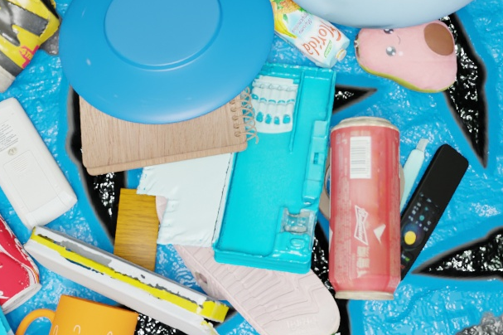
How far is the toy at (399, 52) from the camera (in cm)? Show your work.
Opposite edges: (356, 56), (457, 56)
Physical span ≈ 10.7 cm
Span in the image = 457 − 356 = 101 px
Focal length ≈ 760 px
Distance = focal length × physical span ÷ span in the image = 760 × 10.7 ÷ 101 = 80.5 cm
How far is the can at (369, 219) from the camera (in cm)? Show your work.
Opposite edges: (365, 117), (365, 299)
Physical span ≈ 17.4 cm
Span in the image = 299 − 117 = 182 px
Distance = focal length × physical span ÷ span in the image = 760 × 17.4 ÷ 182 = 72.7 cm
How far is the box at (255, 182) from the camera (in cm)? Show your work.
Opposite edges: (266, 63), (266, 269)
Physical span ≈ 20.4 cm
Span in the image = 269 − 63 = 206 px
Distance = focal length × physical span ÷ span in the image = 760 × 20.4 ÷ 206 = 75.3 cm
